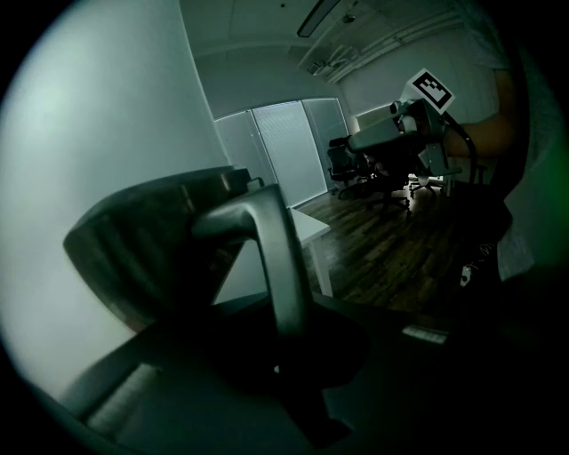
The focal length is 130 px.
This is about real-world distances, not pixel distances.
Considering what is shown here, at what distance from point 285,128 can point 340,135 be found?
4.917 ft

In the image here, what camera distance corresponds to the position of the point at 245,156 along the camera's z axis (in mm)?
2364

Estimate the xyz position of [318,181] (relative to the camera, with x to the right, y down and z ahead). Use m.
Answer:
(0.803, -1.005, 3.022)

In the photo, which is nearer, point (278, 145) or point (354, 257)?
point (354, 257)

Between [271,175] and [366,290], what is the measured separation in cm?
248.2

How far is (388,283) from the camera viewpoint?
80.7 cm

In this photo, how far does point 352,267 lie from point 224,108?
320.8 cm

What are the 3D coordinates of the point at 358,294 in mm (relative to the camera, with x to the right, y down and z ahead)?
(536, 510, 834)

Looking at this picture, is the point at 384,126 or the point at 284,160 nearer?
the point at 384,126

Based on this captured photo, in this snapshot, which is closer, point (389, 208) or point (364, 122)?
point (389, 208)

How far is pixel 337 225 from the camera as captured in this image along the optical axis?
1767 millimetres

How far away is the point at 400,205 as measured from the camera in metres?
1.418

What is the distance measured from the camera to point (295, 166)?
2740mm

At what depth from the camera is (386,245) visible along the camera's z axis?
1.116 metres

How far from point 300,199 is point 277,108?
2.031 m

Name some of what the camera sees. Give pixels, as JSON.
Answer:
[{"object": "curved lever", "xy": [276, 259]}]

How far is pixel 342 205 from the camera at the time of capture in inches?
88.04

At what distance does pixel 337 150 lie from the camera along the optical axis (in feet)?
8.362
